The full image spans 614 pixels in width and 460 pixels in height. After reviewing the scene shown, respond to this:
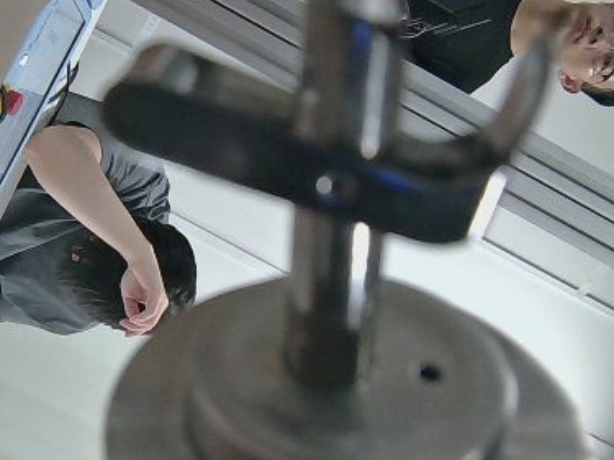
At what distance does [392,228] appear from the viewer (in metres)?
0.127

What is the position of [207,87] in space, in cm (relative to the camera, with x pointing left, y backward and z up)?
(1.6, -12.1, 2.3)

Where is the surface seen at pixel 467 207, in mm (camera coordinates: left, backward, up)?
(-26, -127, 4)

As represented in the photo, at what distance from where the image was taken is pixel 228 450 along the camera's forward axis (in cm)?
13.3

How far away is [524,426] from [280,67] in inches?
17.82

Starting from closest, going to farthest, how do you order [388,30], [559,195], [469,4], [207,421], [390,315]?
[388,30] → [207,421] → [390,315] → [559,195] → [469,4]

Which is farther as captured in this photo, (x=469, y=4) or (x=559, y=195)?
(x=469, y=4)

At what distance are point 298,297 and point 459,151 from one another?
38 mm

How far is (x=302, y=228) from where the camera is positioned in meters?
0.133

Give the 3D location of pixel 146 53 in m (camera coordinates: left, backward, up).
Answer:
(0.026, -0.123, 0.029)

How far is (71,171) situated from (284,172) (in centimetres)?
113.1

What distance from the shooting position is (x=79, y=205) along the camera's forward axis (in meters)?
1.197

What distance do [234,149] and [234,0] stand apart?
0.463m

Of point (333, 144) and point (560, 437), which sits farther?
point (560, 437)

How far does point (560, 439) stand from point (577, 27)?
5.244 ft

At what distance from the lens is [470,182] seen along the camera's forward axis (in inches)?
4.99

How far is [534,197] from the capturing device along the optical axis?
0.605 metres

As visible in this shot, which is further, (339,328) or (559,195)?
(559,195)

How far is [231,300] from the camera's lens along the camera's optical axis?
0.162 meters

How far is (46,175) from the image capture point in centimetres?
118.7

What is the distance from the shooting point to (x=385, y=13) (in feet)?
0.375

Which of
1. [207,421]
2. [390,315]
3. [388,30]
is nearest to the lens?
[388,30]
